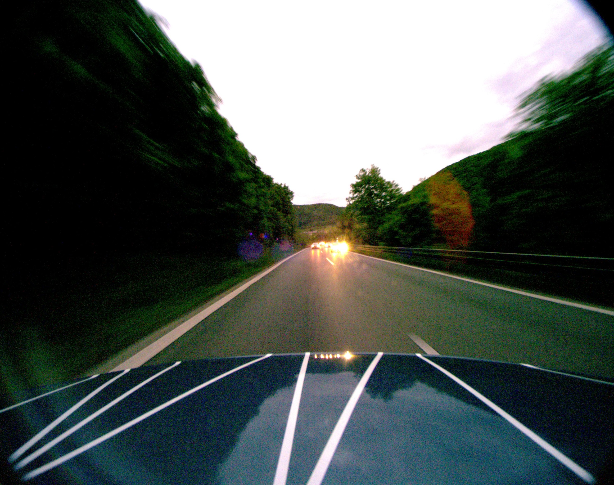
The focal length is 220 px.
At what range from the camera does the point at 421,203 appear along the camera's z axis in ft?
73.4

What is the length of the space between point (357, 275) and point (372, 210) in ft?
96.8

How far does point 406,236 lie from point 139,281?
23.5m

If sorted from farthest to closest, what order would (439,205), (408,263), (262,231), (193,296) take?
(262,231) > (439,205) > (408,263) > (193,296)

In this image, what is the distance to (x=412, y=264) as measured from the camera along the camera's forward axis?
13221 millimetres

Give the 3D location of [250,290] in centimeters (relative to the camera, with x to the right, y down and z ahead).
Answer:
(-205, 164, 773)

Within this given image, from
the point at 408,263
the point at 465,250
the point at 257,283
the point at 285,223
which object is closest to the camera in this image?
the point at 257,283

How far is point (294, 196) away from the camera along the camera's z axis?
67.8 m

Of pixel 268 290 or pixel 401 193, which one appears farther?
pixel 401 193

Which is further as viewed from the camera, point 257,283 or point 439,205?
point 439,205

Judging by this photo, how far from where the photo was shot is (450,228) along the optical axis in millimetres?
19582

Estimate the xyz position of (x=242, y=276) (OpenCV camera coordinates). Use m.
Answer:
(-3.41, 1.63, 11.22)

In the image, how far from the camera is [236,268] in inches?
523

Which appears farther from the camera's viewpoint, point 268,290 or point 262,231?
point 262,231

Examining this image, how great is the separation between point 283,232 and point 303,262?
36237mm

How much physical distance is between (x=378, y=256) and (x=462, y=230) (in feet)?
27.2

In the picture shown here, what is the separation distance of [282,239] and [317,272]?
4185cm

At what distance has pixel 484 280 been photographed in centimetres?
788

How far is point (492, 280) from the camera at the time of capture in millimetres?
7713

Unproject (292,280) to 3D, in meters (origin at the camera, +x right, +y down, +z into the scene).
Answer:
(-0.68, 1.58, 9.52)

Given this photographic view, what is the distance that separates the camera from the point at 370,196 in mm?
39002

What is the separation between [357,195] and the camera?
1629 inches

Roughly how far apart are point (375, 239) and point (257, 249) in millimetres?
19630
